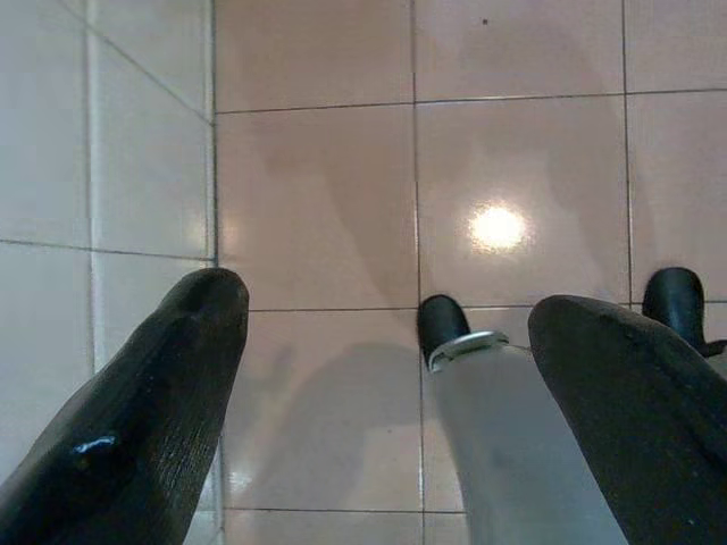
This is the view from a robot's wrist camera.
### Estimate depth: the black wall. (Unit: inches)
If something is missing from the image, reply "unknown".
unknown

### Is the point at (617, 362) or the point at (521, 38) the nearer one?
The point at (617, 362)

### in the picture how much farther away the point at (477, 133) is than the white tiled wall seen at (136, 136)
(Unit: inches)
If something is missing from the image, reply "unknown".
6.5 in

